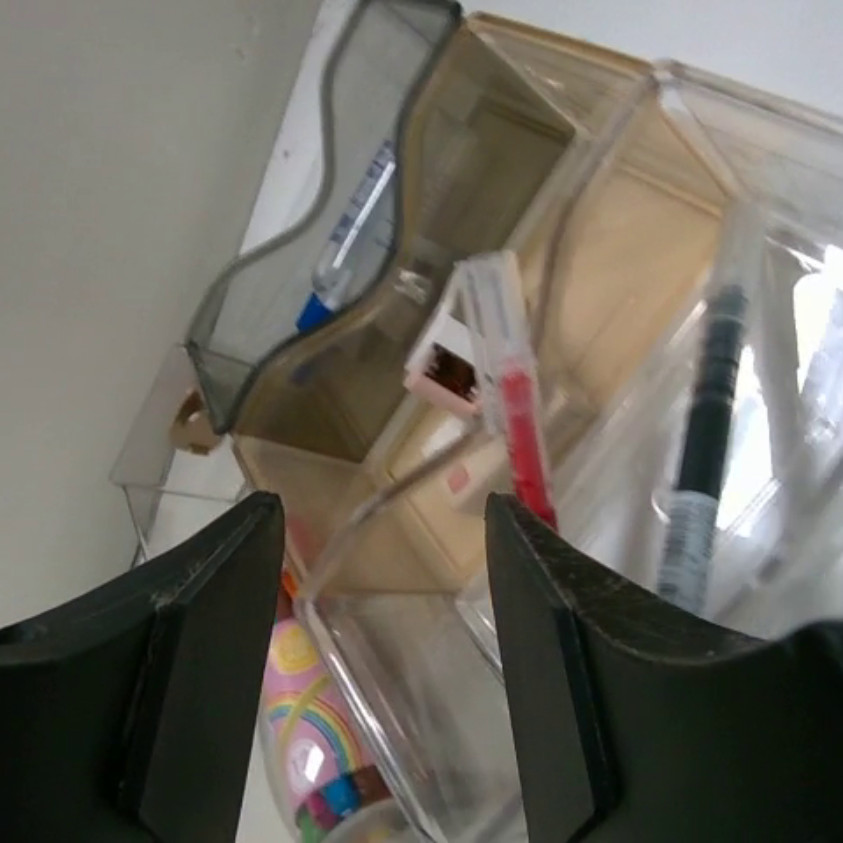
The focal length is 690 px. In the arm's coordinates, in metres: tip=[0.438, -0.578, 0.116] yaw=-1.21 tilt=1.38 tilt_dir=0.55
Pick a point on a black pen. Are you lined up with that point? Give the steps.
Black pen: at (682, 578)
Spot straight below the gripper: (592, 563)
Offset right in the picture ≈ 0.047 m
Offset up in the picture ≈ -0.019 m
Picture right, in the arm's axes = (cos(yaw), sin(yaw)) = (cos(-1.21), sin(-1.21)) = (0.353, -0.936)
Picture up, in the arm's axes = (-sin(yaw), cos(yaw)) = (0.936, 0.353)
Move = offset right × picture right + offset up × picture up = 0.047 × (0.353, -0.936) + (-0.019) × (0.936, 0.353) = (-0.001, -0.051) m
New position = tip + move = (0.438, -0.578) + (-0.001, -0.051) = (0.437, -0.629) m
Length of the move = √((-0.001)² + (-0.051)²) = 0.051 m
Lined up (within 0.02 m)? 0.051 ≥ 0.02, so no
